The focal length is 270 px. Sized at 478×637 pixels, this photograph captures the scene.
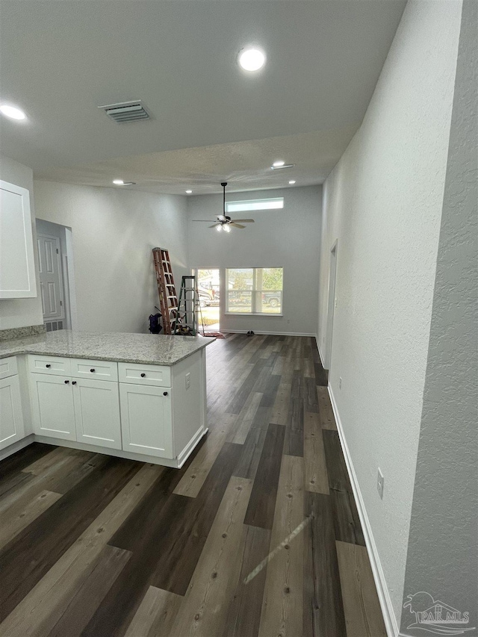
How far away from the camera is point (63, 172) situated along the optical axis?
3.69m

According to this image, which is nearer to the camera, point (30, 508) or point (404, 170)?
point (404, 170)

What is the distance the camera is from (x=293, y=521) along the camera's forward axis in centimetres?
162

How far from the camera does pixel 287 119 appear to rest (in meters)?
2.06

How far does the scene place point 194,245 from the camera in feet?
25.9

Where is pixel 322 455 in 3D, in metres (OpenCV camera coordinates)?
(0.70, 1.16, 2.26)

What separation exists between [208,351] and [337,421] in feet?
11.3

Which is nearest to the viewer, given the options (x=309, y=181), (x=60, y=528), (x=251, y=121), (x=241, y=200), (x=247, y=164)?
(x=60, y=528)

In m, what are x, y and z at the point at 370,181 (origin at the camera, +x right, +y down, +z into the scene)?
(0.91, -0.95, 1.86)

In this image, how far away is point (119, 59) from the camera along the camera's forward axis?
147 cm

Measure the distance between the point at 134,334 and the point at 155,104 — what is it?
1.99m

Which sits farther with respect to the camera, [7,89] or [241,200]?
[241,200]

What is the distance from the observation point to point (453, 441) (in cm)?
90

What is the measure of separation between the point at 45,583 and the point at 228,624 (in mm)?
891

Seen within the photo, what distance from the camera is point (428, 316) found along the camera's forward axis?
899 mm

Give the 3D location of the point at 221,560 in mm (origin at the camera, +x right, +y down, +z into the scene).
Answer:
(-91, 1260, 1389)

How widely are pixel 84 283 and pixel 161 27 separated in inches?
162

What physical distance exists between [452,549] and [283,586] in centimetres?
78

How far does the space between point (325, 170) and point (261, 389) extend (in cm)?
406

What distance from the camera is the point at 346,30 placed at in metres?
1.32

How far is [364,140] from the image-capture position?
82.0 inches

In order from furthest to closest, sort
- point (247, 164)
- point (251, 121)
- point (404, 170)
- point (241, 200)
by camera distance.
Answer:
point (241, 200), point (247, 164), point (251, 121), point (404, 170)

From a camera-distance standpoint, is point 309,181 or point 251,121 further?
point 309,181
